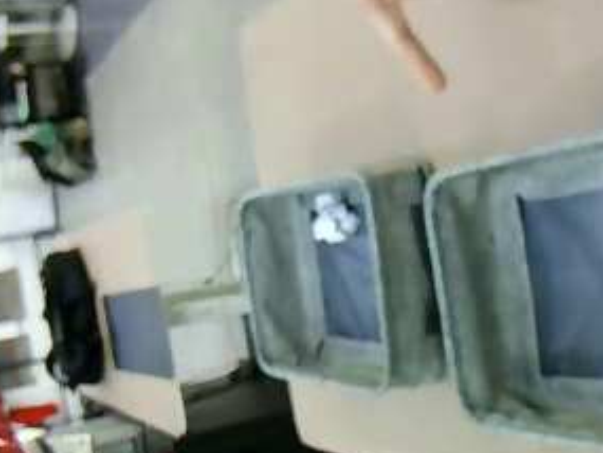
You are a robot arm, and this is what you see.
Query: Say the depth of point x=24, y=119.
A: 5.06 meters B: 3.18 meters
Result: A: 5.06 meters
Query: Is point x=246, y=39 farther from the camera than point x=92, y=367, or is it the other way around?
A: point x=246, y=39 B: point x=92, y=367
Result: B: point x=92, y=367
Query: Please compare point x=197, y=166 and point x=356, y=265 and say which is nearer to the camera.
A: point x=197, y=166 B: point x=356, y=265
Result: B: point x=356, y=265
